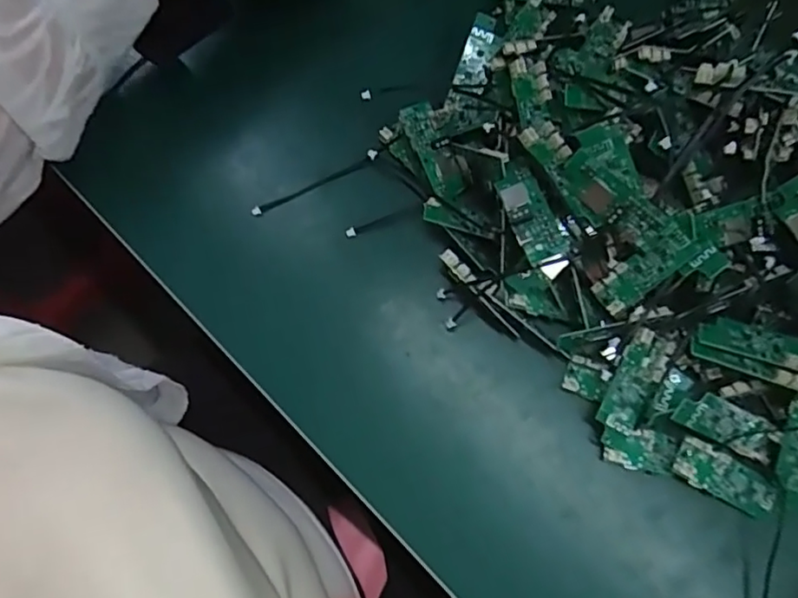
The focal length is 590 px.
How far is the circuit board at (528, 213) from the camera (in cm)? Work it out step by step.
Opposite edges: (507, 165), (558, 257)
Physical size ≈ 6.1 cm
Apparent size = √((558 − 507)² + (257 − 165)²) = 105 px
Depth = focal length × physical size ÷ apparent size = 590 × 6.1 ÷ 105 = 34.3 cm
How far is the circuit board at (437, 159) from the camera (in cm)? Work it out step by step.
Opposite edges: (409, 106), (455, 198)
Physical size ≈ 6.9 cm
Apparent size = √((455 − 409)² + (198 − 106)²) = 103 px
Depth = focal length × physical size ÷ apparent size = 590 × 6.9 ÷ 103 = 39.5 cm
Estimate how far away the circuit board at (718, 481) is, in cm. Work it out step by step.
Opposite edges: (676, 454), (774, 503)
Physical size ≈ 6.2 cm
Apparent size = √((774 − 676)² + (503 − 454)²) = 110 px
Depth = focal length × physical size ÷ apparent size = 590 × 6.2 ÷ 110 = 33.3 cm
